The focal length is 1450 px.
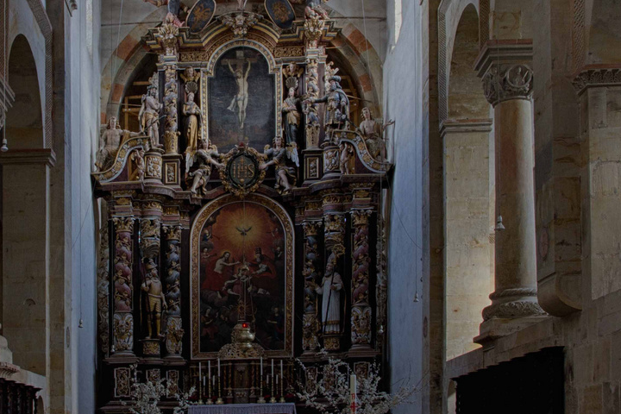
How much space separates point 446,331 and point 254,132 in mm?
9527

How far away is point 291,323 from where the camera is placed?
1087 inches

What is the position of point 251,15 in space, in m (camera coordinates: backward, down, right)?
(-27.95, -3.71, -1.14)

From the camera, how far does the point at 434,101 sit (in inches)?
808

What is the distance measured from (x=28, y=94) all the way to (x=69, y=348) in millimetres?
3890

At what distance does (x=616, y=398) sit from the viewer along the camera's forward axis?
1103 centimetres

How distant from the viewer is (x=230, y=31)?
28031mm

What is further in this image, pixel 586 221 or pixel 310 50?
pixel 310 50

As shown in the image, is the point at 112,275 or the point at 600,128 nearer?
the point at 600,128

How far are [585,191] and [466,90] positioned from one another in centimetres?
773

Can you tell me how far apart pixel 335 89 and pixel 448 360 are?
9.13m

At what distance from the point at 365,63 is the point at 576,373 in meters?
16.3

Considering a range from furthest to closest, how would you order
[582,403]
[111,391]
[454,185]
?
[111,391], [454,185], [582,403]

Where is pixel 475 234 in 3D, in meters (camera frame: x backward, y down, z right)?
(-19.89, 0.36, 2.22)

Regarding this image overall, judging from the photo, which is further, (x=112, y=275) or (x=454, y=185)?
(x=112, y=275)

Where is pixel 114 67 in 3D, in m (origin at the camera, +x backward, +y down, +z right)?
(-28.16, -2.72, -3.84)

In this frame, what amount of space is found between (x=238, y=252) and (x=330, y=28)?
183 inches

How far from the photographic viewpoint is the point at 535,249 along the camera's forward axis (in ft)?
51.7

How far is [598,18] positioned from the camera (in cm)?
1218

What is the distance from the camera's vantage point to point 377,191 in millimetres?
26881

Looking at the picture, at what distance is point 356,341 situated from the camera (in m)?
26.5

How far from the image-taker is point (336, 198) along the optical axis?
27.2m

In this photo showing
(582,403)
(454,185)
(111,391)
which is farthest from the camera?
(111,391)
